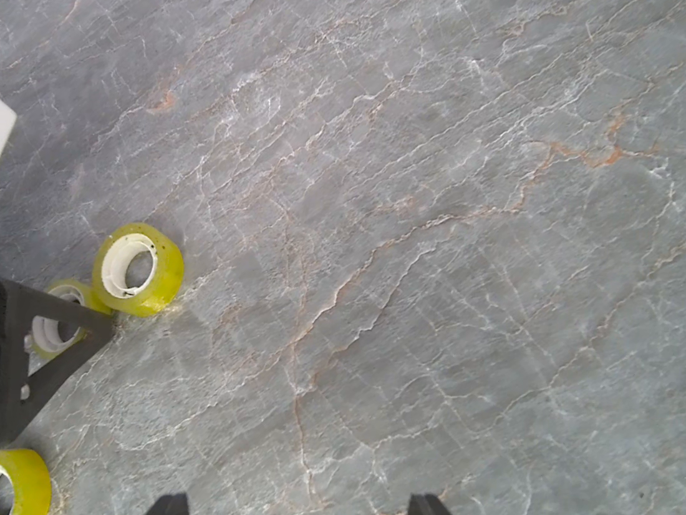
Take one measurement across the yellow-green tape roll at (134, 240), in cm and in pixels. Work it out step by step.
Actual size: about 5.2 cm
Opposite edges: (101, 246), (173, 297)
Apparent size = sqrt((173 - 101)^2 + (297 - 246)^2) = 88 px
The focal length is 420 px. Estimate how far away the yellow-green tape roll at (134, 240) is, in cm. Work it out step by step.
Depth = focal length * actual size / apparent size = 420 * 5.2 / 88 = 24.8 cm
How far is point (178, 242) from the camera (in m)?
0.25
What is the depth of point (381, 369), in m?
0.21
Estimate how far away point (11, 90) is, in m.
0.33
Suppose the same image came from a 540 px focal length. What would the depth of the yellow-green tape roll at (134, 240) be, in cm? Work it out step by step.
Depth = focal length * actual size / apparent size = 540 * 5.2 / 88 = 31.9 cm
